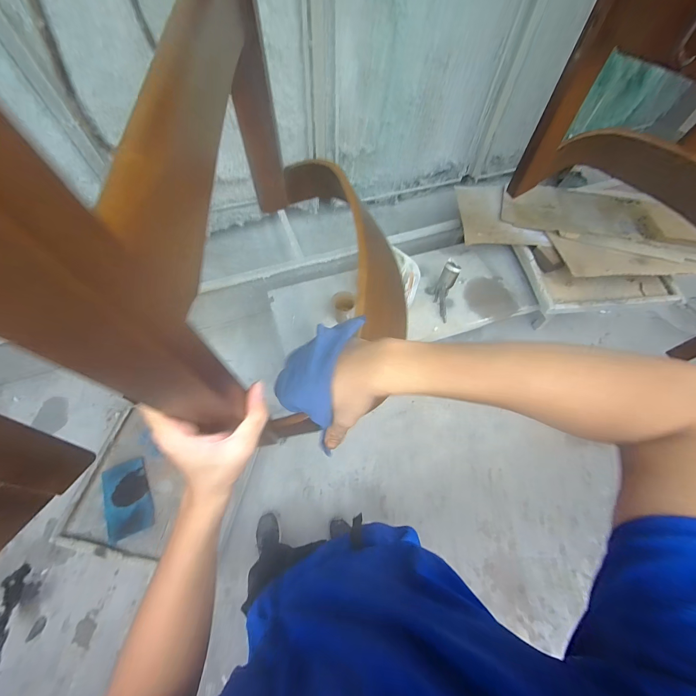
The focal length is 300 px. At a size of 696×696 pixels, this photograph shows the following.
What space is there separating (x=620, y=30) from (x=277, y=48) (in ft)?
4.33

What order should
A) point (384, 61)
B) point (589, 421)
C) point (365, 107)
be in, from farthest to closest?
point (365, 107), point (384, 61), point (589, 421)

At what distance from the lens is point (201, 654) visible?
0.34 m

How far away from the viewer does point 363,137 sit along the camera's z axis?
1.70m

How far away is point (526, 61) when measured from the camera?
5.544 feet

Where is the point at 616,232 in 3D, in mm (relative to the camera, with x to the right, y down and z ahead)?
(1250, -536, 1412)

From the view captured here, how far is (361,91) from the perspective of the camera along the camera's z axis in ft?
5.00

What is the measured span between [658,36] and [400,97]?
4.735 feet

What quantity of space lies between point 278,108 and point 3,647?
248.4cm

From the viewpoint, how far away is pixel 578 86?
55.5cm

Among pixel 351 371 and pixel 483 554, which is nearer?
pixel 351 371

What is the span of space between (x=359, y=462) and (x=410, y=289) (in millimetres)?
860

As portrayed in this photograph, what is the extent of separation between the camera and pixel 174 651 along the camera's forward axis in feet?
1.04

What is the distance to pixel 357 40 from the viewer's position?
1347 mm

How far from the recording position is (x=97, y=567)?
4.171 ft

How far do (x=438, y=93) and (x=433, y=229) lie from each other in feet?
2.31

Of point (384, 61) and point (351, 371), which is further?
point (384, 61)

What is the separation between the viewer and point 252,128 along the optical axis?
1.653 ft

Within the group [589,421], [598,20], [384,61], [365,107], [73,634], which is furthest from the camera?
[365,107]

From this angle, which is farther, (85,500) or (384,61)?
(384,61)

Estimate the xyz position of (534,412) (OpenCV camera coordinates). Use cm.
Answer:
(16.2, 5.6, 26.5)

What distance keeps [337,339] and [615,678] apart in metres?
0.30

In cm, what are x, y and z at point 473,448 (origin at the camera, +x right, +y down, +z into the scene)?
(64.0, 51.1, 154.7)
